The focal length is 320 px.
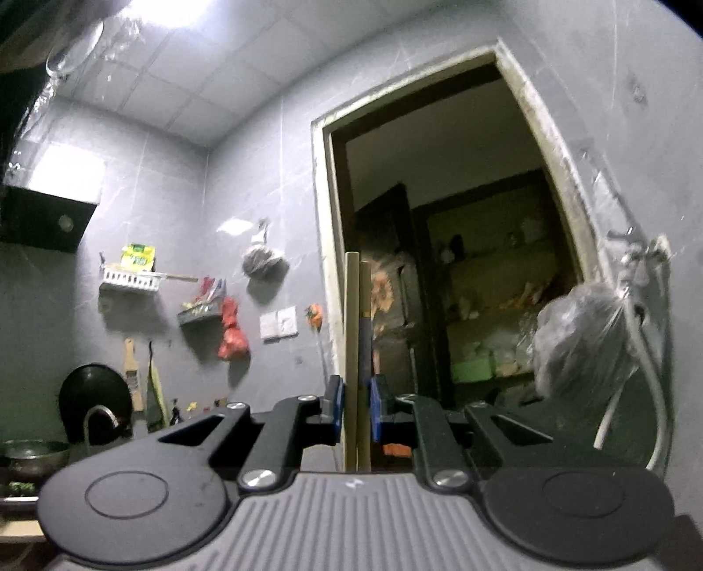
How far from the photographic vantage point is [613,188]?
1.807 ft

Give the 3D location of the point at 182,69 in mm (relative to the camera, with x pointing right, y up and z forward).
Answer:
(-795, 1075, 1045)

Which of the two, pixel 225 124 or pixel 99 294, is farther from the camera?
pixel 225 124

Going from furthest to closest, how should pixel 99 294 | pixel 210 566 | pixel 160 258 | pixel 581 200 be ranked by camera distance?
pixel 160 258 > pixel 99 294 > pixel 581 200 > pixel 210 566

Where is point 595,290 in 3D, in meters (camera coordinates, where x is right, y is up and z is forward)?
(0.437, 0.025, 0.480)

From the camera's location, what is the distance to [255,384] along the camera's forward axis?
116.5 cm

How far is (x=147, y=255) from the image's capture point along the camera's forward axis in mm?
1218

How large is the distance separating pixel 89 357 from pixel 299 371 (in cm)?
85.5

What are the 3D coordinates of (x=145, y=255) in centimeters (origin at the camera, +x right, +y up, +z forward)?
(-92.0, 21.3, 120.7)

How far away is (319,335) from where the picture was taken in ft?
3.345

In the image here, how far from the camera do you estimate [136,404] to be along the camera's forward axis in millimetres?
1061

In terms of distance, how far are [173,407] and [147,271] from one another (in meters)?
0.584

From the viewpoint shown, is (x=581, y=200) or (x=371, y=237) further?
(x=371, y=237)

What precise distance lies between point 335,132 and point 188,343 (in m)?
1.109

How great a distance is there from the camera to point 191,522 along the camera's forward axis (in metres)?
0.039

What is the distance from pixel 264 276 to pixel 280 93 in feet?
3.040

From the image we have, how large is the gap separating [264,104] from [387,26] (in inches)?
28.41

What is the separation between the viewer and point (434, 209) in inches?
86.70

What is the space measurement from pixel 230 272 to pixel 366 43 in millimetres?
1169

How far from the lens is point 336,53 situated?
1.140 metres

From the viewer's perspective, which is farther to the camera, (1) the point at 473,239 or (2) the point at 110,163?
(1) the point at 473,239

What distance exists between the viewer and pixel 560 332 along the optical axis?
1.571 feet

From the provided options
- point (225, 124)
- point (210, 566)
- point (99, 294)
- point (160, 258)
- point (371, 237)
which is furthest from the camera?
point (371, 237)
